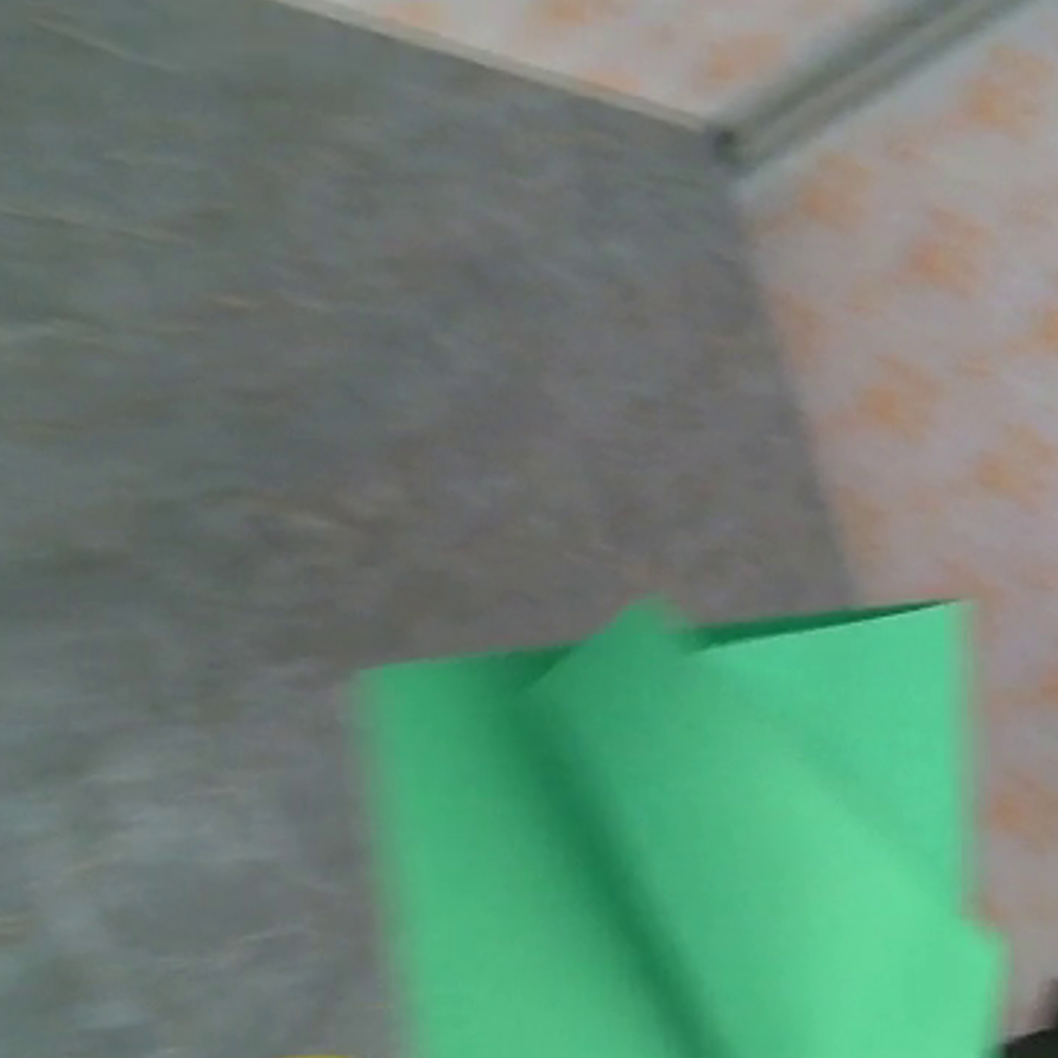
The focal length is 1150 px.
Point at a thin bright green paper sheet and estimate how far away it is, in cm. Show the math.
Location: (699, 974)
Opposite edges: (410, 1027), (995, 967)
Span in the image = √((995 - 410)² + (1027 - 967)²) = 588 px
Physical span ≈ 9.1 cm
Distance = focal length × physical span / span in the image = 1150 × 9.1 / 588 = 17.8 cm
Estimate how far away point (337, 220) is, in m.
0.470
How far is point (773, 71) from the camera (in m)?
0.719
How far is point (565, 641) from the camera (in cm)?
51.7
